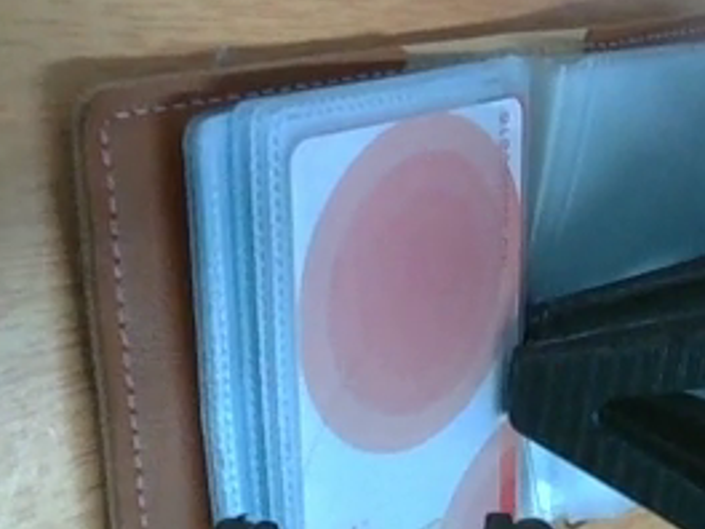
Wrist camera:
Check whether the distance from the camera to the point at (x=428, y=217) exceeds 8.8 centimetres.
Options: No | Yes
Yes
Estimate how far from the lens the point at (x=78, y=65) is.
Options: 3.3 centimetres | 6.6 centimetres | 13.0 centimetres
13.0 centimetres
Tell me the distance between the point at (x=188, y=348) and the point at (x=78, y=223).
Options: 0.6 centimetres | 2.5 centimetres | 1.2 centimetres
2.5 centimetres
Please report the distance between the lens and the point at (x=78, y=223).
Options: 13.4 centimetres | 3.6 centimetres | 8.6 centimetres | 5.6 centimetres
13.4 centimetres
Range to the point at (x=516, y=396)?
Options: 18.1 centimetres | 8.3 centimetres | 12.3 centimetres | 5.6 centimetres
18.1 centimetres
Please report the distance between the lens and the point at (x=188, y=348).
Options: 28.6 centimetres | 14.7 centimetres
14.7 centimetres
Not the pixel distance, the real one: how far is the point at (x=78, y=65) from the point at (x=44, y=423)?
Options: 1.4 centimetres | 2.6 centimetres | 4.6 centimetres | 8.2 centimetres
4.6 centimetres
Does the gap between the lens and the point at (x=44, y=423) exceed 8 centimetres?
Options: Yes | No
Yes
